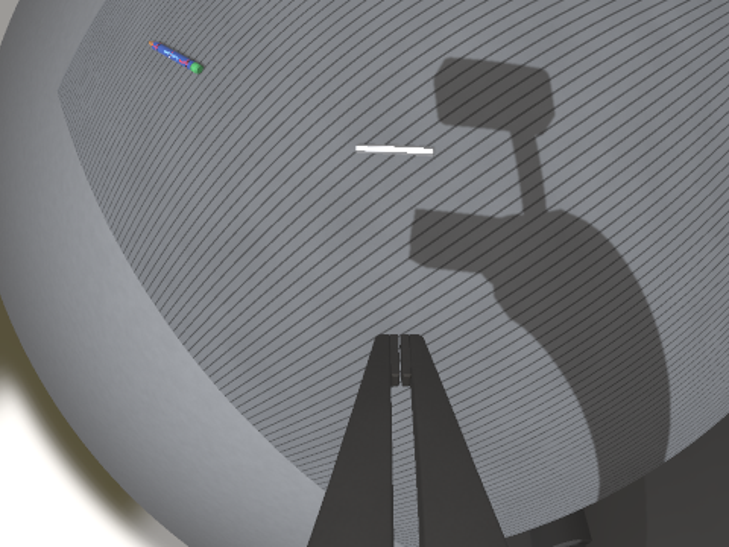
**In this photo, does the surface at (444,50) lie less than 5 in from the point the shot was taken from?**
no

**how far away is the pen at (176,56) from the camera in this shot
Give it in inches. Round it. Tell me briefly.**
8 in.

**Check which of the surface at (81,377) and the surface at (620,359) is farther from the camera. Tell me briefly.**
The surface at (81,377) is farther.

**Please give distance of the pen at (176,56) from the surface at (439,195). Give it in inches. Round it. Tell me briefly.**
10 in or so.

